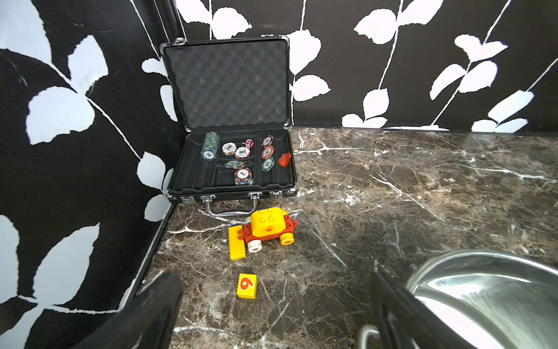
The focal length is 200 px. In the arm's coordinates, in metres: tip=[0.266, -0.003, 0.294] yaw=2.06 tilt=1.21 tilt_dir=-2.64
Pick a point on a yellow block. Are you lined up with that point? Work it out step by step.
Yellow block: at (247, 285)
Where the gripper would land if it went straight down: (277, 333)
Gap right in the image ~ -0.048 m
Gap up in the image ~ 0.056 m
Image right, in the arm's axes = (cos(yaw), sin(yaw)) = (cos(2.06), sin(2.06)) = (-0.470, 0.883)
Image up, in the arm's axes = (-sin(yaw), cos(yaw)) = (-0.883, -0.470)
Move = gap right * image right + gap up * image up = -0.048 * (-0.470, 0.883) + 0.056 * (-0.883, -0.470) = (-0.027, -0.069) m
Goal = tip + move = (0.266, -0.003) + (-0.027, -0.069) = (0.239, -0.072) m
Length of the move = sqrt((-0.027)**2 + (-0.069)**2) = 0.074 m
Lined up (within 0.02 m)? 0.074 >= 0.02, so no
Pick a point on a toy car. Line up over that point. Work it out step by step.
Toy car: at (267, 231)
Where the gripper would land if it went straight down: (277, 333)
Gap right in the image ~ -0.017 m
Gap up in the image ~ 0.135 m
Image right, in the arm's axes = (cos(yaw), sin(yaw)) = (cos(2.06), sin(2.06)) = (-0.470, 0.883)
Image up, in the arm's axes = (-sin(yaw), cos(yaw)) = (-0.883, -0.470)
Move = gap right * image right + gap up * image up = -0.017 * (-0.470, 0.883) + 0.135 * (-0.883, -0.470) = (-0.111, -0.078) m
Goal = tip + move = (0.266, -0.003) + (-0.111, -0.078) = (0.155, -0.081) m
Length of the move = sqrt((-0.111)**2 + (-0.078)**2) = 0.136 m
Lined up before moving (within 0.02 m)? 0.136 >= 0.02, so no
